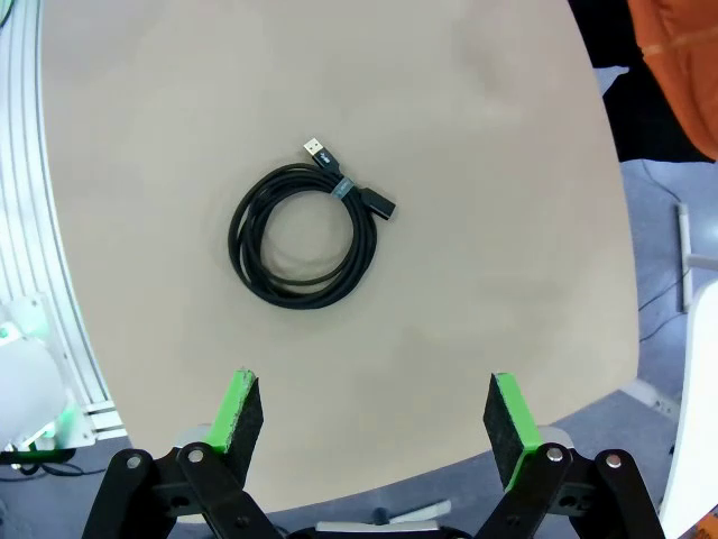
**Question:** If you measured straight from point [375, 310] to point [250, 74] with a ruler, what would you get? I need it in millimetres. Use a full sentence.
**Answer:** The Euclidean distance from point [375, 310] to point [250, 74] measures 248 millimetres.

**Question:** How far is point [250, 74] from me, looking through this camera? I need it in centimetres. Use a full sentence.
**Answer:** From the lens, point [250, 74] is about 33.1 centimetres away.

